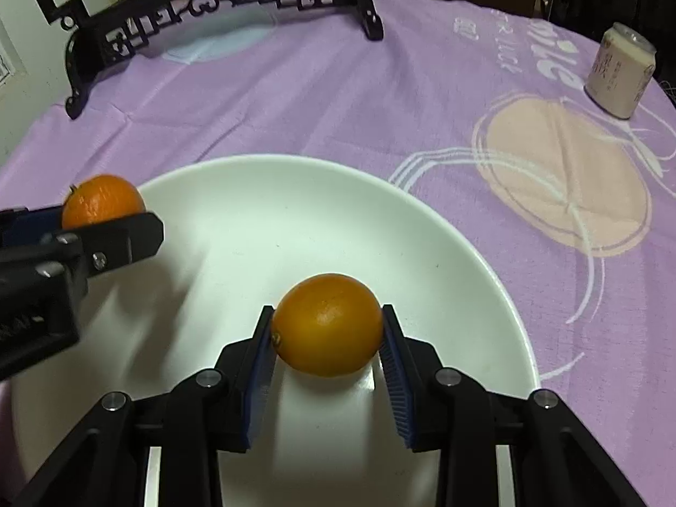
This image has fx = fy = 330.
(1) Which vertical edge of the frame is the closest one to the cloth located at (600,221), left or right?
Solution: right
(2) In standard image coordinates, is the x value of the cloth located at (600,221) greater than half the image width?
Solution: yes
